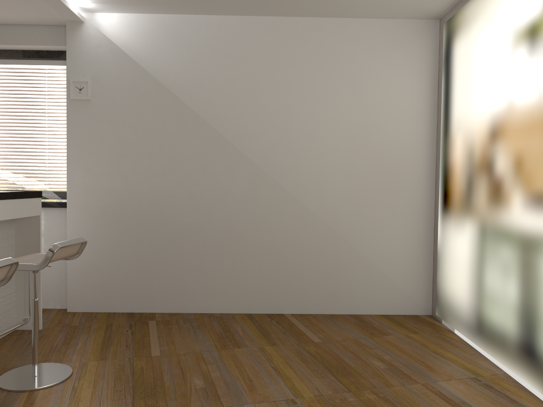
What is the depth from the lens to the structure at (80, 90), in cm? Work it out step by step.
Edges: (70, 88), (90, 88)
Physical size across the line of sight ≈ 19.0 cm
Size in pixels = 90 − 70 = 20 px
Focal length ≈ 470 px
Depth = focal length × physical size / size in pixels = 470 × 19.0 / 20 = 446.5 cm
